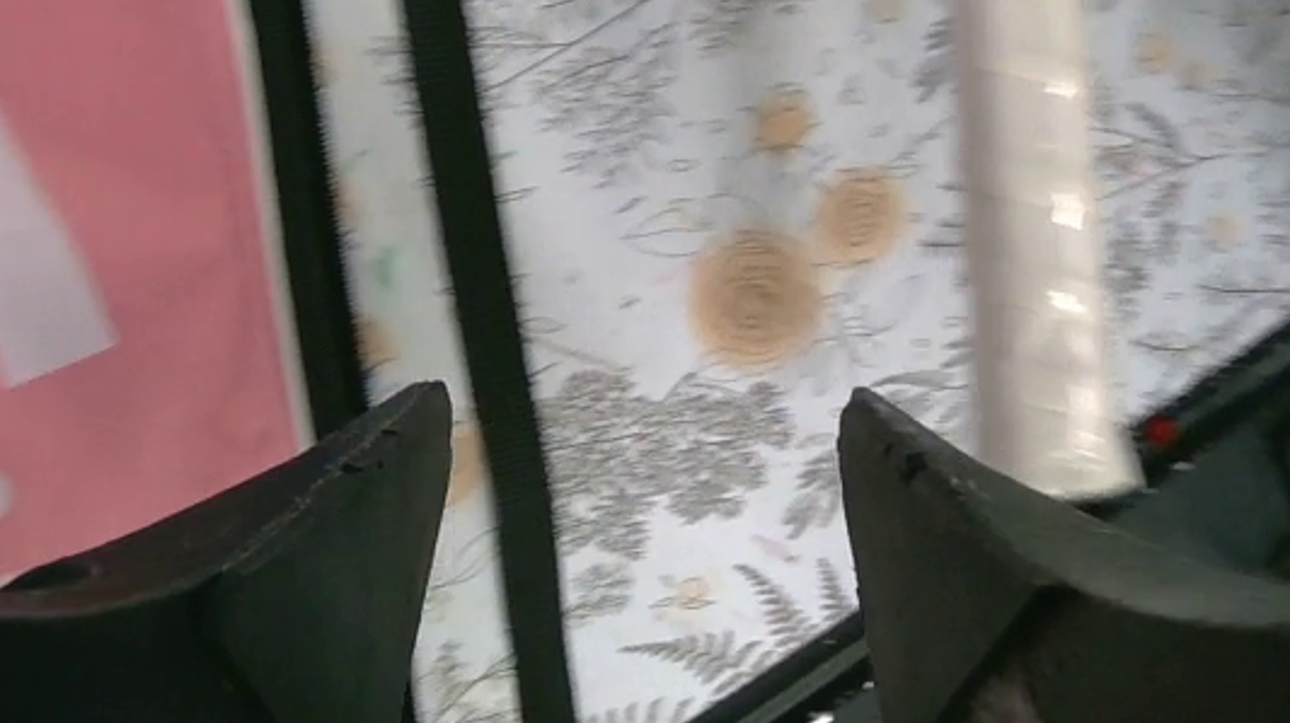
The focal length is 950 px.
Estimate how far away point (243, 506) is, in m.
0.09
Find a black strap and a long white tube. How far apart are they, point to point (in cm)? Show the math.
Black strap: at (511, 492), depth ≈ 27.3 cm
Long white tube: at (1049, 431), depth ≈ 17.5 cm
Offset across the image ≈ 11.9 cm
Depth offset = 27.3 - 17.5 = 9.8 cm
Total distance = √(offset across the image² + depth offset²) = √(11.9² + 9.8²) = 15.4 cm
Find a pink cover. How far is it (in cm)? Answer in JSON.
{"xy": [85, 359], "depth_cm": 22.6}
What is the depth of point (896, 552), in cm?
11.4
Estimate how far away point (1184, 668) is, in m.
0.05
